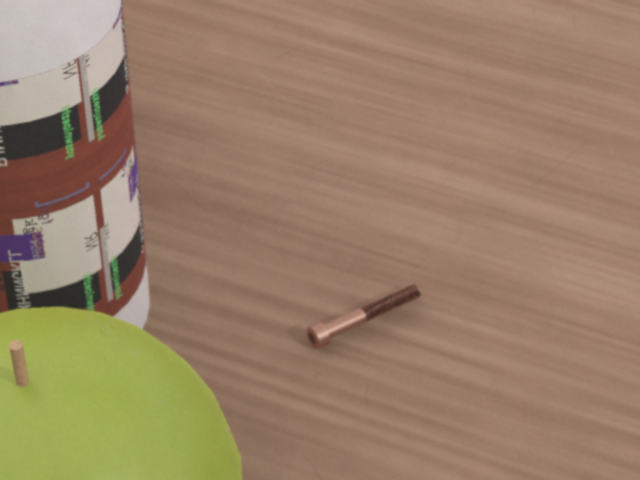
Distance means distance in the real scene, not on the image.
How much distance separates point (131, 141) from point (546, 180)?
13.4 centimetres

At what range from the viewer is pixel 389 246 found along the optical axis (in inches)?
17.13

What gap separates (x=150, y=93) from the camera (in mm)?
482

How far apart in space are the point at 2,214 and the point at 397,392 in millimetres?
107

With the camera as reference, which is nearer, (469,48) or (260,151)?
(260,151)

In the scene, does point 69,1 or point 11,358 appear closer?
point 11,358

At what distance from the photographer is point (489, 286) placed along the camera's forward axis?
0.424 meters

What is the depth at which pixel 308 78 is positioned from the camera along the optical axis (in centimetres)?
48.8

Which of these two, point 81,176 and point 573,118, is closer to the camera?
point 81,176

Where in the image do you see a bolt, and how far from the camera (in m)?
(360, 316), 0.410 m

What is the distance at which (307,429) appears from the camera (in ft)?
1.276

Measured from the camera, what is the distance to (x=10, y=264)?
1.210ft

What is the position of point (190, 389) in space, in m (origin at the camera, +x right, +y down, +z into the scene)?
(-0.025, 0.029, 0.316)

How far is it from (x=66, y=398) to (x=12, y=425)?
0.037 feet

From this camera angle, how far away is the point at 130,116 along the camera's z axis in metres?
0.373

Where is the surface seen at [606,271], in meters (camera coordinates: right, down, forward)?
(0.076, 0.008, 0.429)

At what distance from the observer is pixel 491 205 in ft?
1.468

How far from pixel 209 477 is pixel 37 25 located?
98mm
